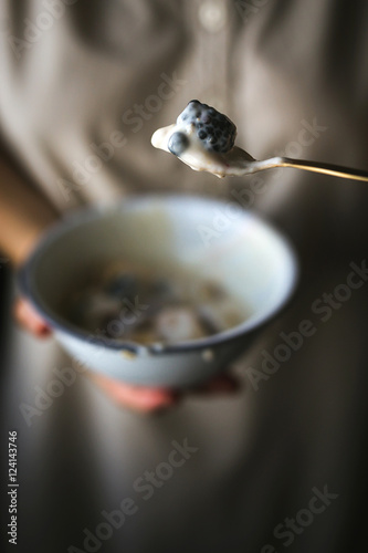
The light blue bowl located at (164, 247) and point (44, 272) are 7.6 centimetres apart.
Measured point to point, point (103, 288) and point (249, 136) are 11.5 centimetres apart.
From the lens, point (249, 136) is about 48.2 centimetres away.
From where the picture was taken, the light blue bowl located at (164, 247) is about 48.6 centimetres away.
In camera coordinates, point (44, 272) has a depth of 44.0 centimetres.
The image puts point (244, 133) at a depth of 48.3 centimetres.
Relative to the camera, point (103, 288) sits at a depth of 46.4 centimetres.
